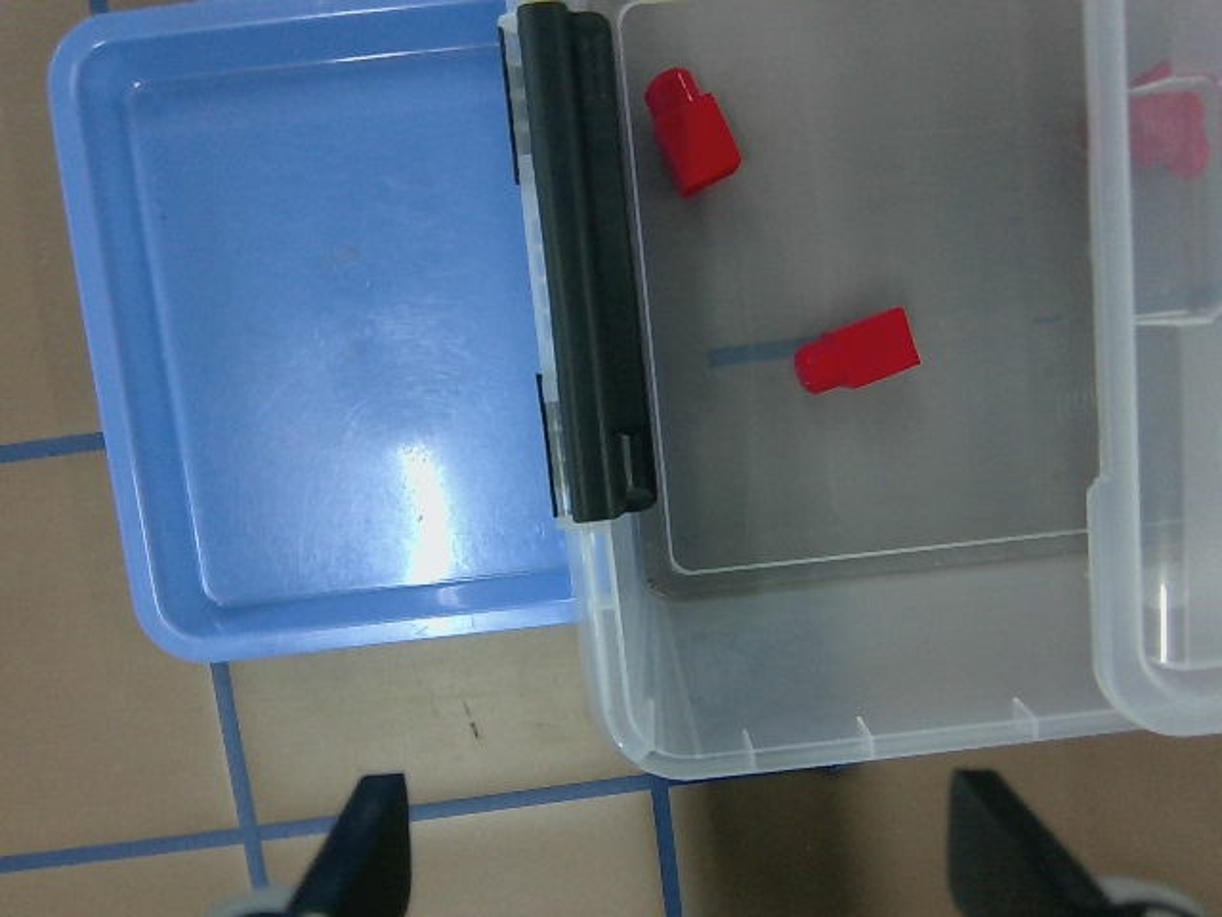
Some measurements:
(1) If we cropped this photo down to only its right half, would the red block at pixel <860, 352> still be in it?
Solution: Yes.
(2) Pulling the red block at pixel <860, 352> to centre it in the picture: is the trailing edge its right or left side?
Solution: Right.
